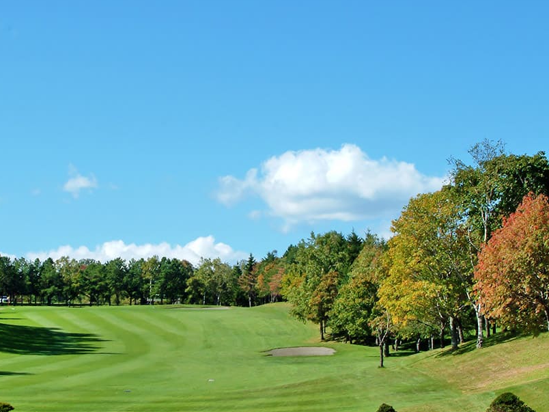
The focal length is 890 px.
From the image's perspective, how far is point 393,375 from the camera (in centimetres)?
7741

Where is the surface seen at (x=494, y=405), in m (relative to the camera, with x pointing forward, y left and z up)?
(44.48, -11.06, -10.06)

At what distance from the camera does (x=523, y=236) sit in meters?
66.6

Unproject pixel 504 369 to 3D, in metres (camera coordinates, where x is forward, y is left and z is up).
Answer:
(72.96, -18.94, -13.47)

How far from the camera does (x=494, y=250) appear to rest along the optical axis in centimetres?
6974

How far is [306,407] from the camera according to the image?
6214 centimetres

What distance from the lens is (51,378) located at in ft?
257

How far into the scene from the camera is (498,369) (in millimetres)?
73697

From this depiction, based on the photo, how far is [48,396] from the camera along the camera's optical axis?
221ft

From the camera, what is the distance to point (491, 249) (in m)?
70.4

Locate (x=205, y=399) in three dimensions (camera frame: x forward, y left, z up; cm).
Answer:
(6697, 522, -1472)

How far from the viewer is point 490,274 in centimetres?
6848
